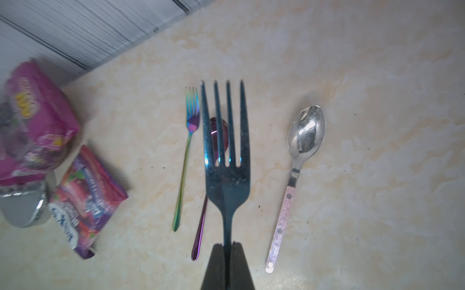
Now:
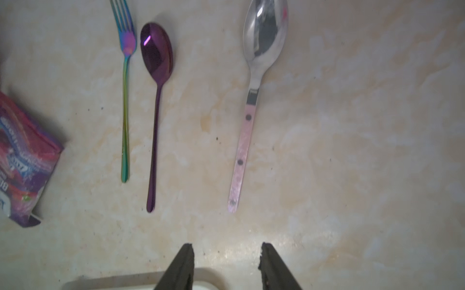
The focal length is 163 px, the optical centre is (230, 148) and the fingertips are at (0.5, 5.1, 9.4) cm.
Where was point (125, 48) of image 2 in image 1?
[190, 127]
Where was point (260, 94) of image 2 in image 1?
[299, 178]
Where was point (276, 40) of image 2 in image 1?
[316, 145]
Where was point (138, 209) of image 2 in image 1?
[183, 255]
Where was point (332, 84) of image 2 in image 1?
[359, 178]
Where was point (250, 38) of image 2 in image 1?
[295, 143]
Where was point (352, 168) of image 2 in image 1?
[376, 249]
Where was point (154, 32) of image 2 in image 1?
[219, 124]
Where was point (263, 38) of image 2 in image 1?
[306, 144]
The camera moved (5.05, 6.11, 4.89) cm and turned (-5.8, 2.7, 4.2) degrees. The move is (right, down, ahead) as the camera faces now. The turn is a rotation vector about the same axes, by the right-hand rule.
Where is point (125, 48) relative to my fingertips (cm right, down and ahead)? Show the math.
Match in image 1: (190, 127)
Lens distortion: small, but non-square pixels can throw off triangulation
Estimated depth: about 20.0 cm
Right of the camera: about -12.9 cm
Down from the camera: about -11.5 cm
Offset = (right, down, depth) - fingertips = (-12.9, -11.5, 20.0) - (0.5, 5.1, 9.4) = (-13.4, -16.6, 10.6) cm
Is that point where the fingertips would close? no
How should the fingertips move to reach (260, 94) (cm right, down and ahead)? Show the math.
Match in image 1: (299, 178)
Lens distortion: small, but non-square pixels can throw off triangulation
Estimated depth: about 17.5 cm
Right of the camera: about 3.3 cm
Down from the camera: about -5.5 cm
Offset = (right, down, depth) - fingertips = (3.3, -5.5, 17.5) - (0.5, 5.1, 9.4) = (2.8, -10.6, 8.1) cm
Is that point where the fingertips would close? no
